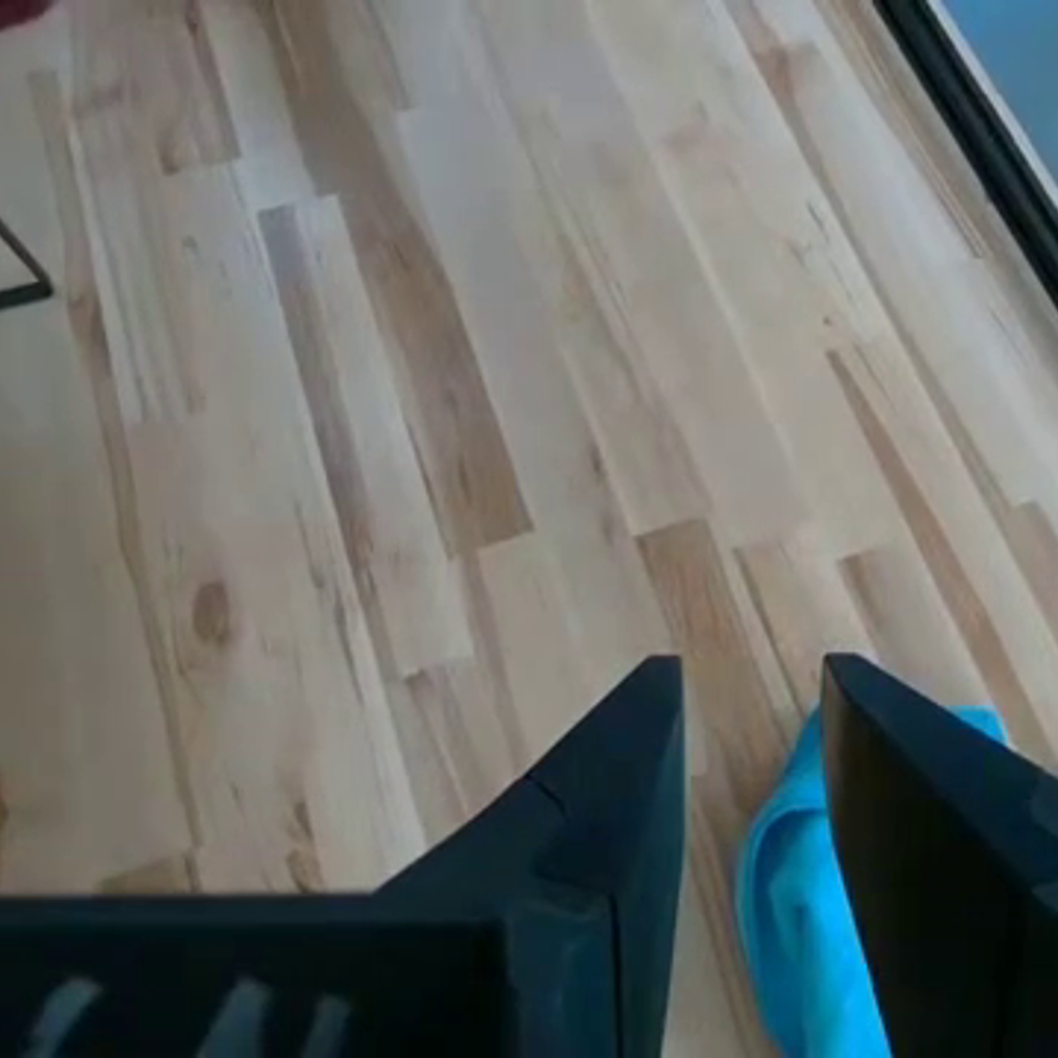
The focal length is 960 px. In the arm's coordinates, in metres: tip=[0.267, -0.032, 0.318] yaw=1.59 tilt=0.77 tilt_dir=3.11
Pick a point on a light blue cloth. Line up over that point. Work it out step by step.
Light blue cloth: pixel (809, 971)
Where the gripper would land: (659, 884)
Offset right in the picture ≈ 0.057 m
Offset up in the picture ≈ -0.033 m
Picture right, in the arm's axes = (cos(yaw), sin(yaw)) = (cos(1.59), sin(1.59)) = (-0.019, 1.000)
Picture up, in the arm's axes = (-sin(yaw), cos(yaw)) = (-1.000, -0.019)
Move = offset right · picture right + offset up · picture up = 0.057 · (-0.019, 1.000) + (-0.033) · (-1.000, -0.019) = (0.032, 0.058) m
Target = tip + move = (0.267, -0.032) + (0.032, 0.058) = (0.299, 0.026) m
Length of the move = √(0.032² + 0.058²) = 0.066 m
Already lined up (within 0.02 m)? 0.066 ≥ 0.02, so no
